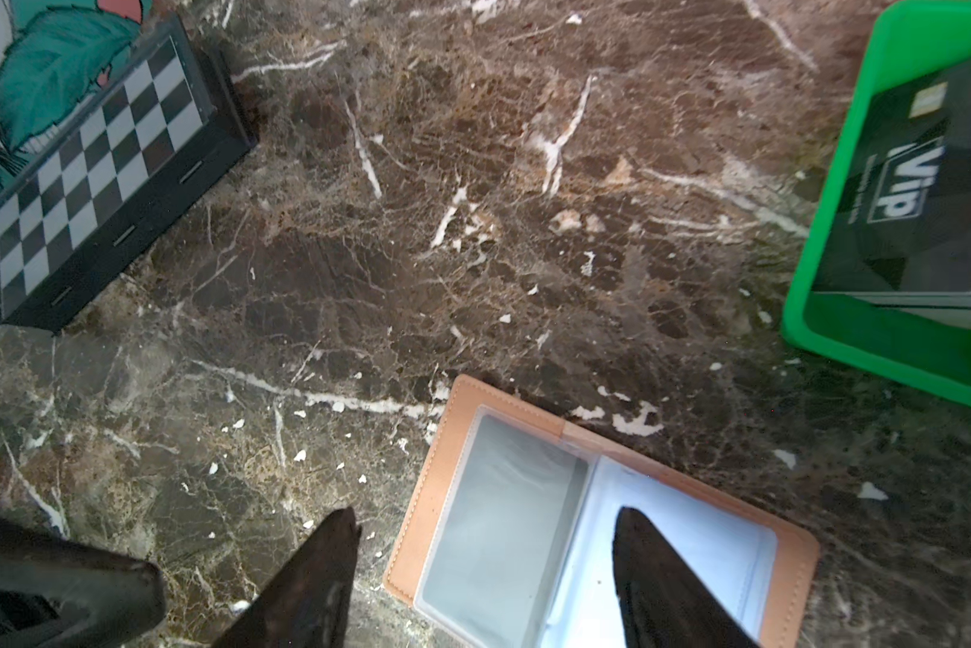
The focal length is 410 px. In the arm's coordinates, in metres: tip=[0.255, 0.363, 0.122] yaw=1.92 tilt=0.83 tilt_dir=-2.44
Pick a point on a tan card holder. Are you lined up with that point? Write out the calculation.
Tan card holder: at (797, 553)
Spot straight below the gripper: (554, 483)
Error right in the image ≈ 0.089 m
Error up in the image ≈ -0.022 m
Image right, in the arm's axes = (cos(yaw), sin(yaw)) = (cos(1.92), sin(1.92)) = (-0.342, 0.940)
Image up, in the arm's axes = (-sin(yaw), cos(yaw)) = (-0.940, -0.342)
Move = error right × image right + error up × image up = 0.089 × (-0.342, 0.940) + (-0.022) × (-0.940, -0.342) = (-0.010, 0.091) m
Goal = tip + move = (0.255, 0.363) + (-0.010, 0.091) = (0.245, 0.454) m
Length of the move = √((-0.010)² + 0.091²) = 0.092 m
Lined up (within 0.02 m)? 0.092 ≥ 0.02, so no
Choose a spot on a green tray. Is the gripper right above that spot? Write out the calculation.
Green tray: at (953, 23)
Spot straight below the gripper: (554, 483)
Error right in the image ≈ 0.160 m
Error up in the image ≈ 0.153 m
Image right, in the arm's axes = (cos(yaw), sin(yaw)) = (cos(1.92), sin(1.92)) = (-0.342, 0.940)
Image up, in the arm's axes = (-sin(yaw), cos(yaw)) = (-0.940, -0.342)
Move = error right × image right + error up × image up = 0.160 × (-0.342, 0.940) + 0.153 × (-0.940, -0.342) = (-0.199, 0.098) m
Goal = tip + move = (0.255, 0.363) + (-0.199, 0.098) = (0.056, 0.461) m
Length of the move = √((-0.199)² + 0.098²) = 0.222 m
Lined up (within 0.02 m)? 0.222 ≥ 0.02, so no
